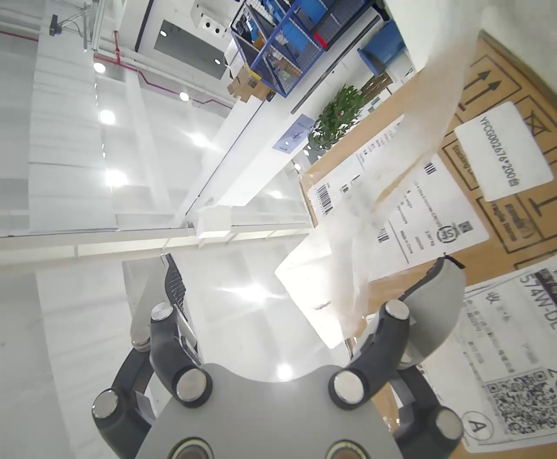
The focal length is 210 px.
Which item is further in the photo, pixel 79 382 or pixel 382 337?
pixel 79 382

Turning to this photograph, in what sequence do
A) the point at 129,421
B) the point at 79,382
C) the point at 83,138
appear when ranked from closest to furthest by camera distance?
the point at 129,421 < the point at 79,382 < the point at 83,138

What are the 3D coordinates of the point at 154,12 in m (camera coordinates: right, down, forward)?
(-2.390, -4.428, 3.875)

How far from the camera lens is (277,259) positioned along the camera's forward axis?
493.0 centimetres

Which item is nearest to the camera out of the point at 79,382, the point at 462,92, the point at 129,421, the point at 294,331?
the point at 129,421

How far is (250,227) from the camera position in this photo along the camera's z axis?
4.520 meters

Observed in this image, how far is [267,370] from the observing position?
3715 millimetres

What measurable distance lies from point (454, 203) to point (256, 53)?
141.76 inches

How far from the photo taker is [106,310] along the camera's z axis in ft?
8.467

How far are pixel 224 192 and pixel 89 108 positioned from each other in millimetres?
2699

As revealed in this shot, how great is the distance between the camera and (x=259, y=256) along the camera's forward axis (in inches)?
186.01

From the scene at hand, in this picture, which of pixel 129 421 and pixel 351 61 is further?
pixel 351 61

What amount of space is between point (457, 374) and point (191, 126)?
582.2 centimetres

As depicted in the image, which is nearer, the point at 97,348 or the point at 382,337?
the point at 382,337

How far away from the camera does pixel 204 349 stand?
3.381 metres

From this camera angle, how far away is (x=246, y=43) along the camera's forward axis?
2.827 meters

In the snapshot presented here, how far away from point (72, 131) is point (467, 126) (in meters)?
4.727

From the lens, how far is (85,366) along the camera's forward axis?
220.9cm

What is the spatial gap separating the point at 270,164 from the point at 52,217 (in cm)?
314.4

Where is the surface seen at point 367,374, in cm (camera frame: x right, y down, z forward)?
(2.8, 4.2, 6.4)

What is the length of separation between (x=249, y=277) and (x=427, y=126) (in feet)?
14.410

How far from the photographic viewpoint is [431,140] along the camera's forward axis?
0.449 feet

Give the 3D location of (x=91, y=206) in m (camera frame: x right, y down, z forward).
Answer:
(-2.554, -0.367, 2.919)
